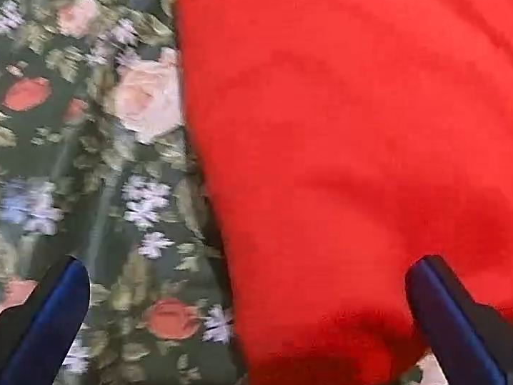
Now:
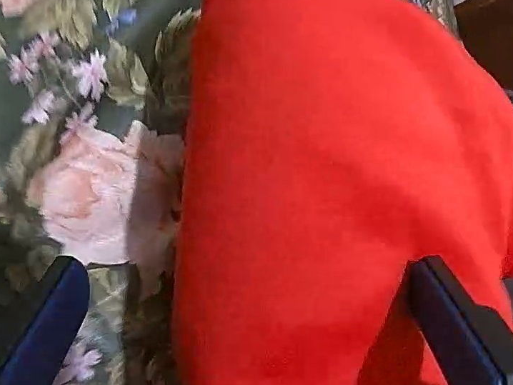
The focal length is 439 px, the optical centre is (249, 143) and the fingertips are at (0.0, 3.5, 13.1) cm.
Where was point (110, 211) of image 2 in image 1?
[161, 102]
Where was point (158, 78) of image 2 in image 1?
[168, 21]
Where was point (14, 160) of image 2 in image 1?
[90, 85]
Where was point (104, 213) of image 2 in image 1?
[158, 104]
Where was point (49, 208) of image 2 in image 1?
[121, 112]
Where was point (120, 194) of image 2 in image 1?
[165, 92]
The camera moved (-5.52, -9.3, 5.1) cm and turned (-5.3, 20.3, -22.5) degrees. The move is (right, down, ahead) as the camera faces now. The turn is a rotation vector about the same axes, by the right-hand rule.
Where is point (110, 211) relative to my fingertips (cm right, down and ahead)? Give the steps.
Match in image 1: (161, 102)
Lens distortion: small
Corrected for the turn = (161, 102) rotated by (5.3, -20.3, 22.5) degrees = (16, -17)
Parallax in y = -17 - 211 = -228 px
Pixels from centre = -17 - 143 = -160 px
Depth = (focal length × move down - pixels from centre × move ahead) / parallax = (439 × (-9.3) - (-160) × 5.1) / (-228) = (-4082.7 - (-816)) / (-228) = -3266.7 / (-228) = 14.3 cm
Right of the camera ≈ -4.7 cm
Down from the camera ≈ 2.3 cm
Offset = (right, down, depth) - fingertips = (-4.7, 2.3, 14.3) - (0.0, 3.5, 13.1) = (-4.7, -1.2, 1.2) cm
Between the fingers? no
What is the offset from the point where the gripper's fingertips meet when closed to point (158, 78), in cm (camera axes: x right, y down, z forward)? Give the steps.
Match in image 1: (168, 21)
Lens distortion: small
Corrected for the turn = (168, 21) rotated by (5.3, -20.3, 22.5) degrees = (61, -100)
Parallax in y = -100 - 78 = -178 px
Pixels from centre = -100 - 143 = -243 px
Depth = (focal length × move down - pixels from centre × move ahead) / parallax = (439 × (-9.3) - (-243) × 5.1) / (-178) = (-4082.7 - (-1239.3)) / (-178) = -2843.4 / (-178) = 16.0 cm
Right of the camera ≈ -3.4 cm
Down from the camera ≈ -2.5 cm
Offset = (right, down, depth) - fingertips = (-3.4, -2.5, 16.0) - (0.0, 3.5, 13.1) = (-3.4, -6.0, 2.9) cm
Between the fingers? no
